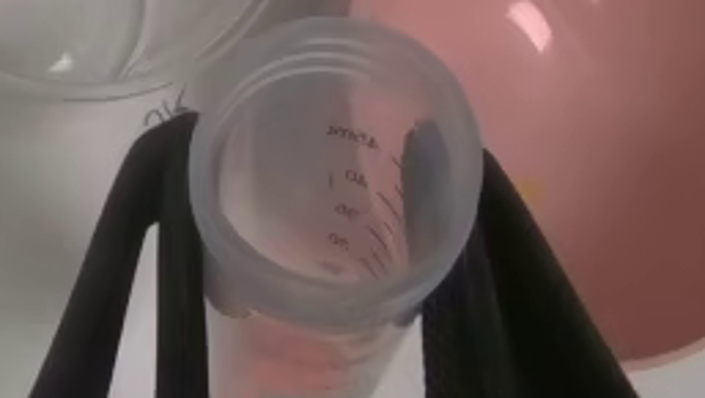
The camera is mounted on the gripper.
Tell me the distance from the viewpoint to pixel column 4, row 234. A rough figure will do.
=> 236 millimetres
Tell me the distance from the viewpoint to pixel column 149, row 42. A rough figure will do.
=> 253 millimetres
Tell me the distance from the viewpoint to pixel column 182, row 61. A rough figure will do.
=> 257 millimetres
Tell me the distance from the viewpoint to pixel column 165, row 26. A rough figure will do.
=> 255 millimetres
